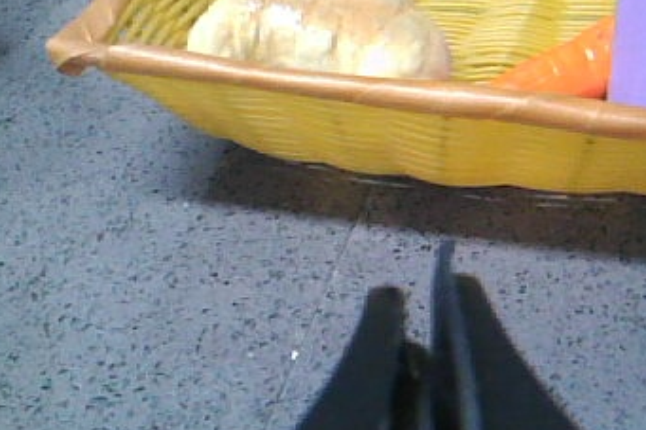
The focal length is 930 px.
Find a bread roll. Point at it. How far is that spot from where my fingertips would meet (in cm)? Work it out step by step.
Where the fingertips would meet: at (432, 355), depth ≈ 11.7 cm
Bread roll: at (336, 21), depth ≈ 33.8 cm
Ahead = object depth - fingertip depth = 33.8 - 11.7 = 22.1 cm
Right of the fingertips ≈ -2.9 cm
Down from the fingertips ≈ -6.0 cm
Total distance = √(ahead² + right² + down²) = √(22.1² + (-2.9)² + (-6.0)²) = 23.1 cm
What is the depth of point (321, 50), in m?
0.33
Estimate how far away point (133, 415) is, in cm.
28.1
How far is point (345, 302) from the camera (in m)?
0.31
